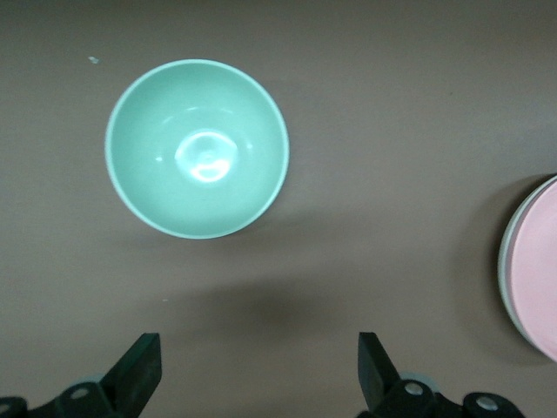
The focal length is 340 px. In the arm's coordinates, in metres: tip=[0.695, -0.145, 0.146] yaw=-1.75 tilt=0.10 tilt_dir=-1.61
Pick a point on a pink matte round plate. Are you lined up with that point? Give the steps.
Pink matte round plate: at (528, 254)
Where the gripper would land: (254, 266)
Gap right in the image ≈ 0.277 m
Gap up in the image ≈ 0.002 m
Image right, in the arm's axes = (cos(yaw), sin(yaw)) = (cos(-1.75), sin(-1.75)) = (-0.178, -0.984)
Image up, in the arm's axes = (-sin(yaw), cos(yaw)) = (0.984, -0.178)
Move = gap right × image right + gap up × image up = 0.277 × (-0.178, -0.984) + 0.002 × (0.984, -0.178) = (-0.047, -0.273) m
Goal = tip + move = (0.695, -0.145) + (-0.047, -0.273) = (0.648, -0.418) m
Distance to move = √((-0.047)² + (-0.273)²) = 0.277 m
Lined up (within 0.02 m)? 0.277 ≥ 0.02, so no
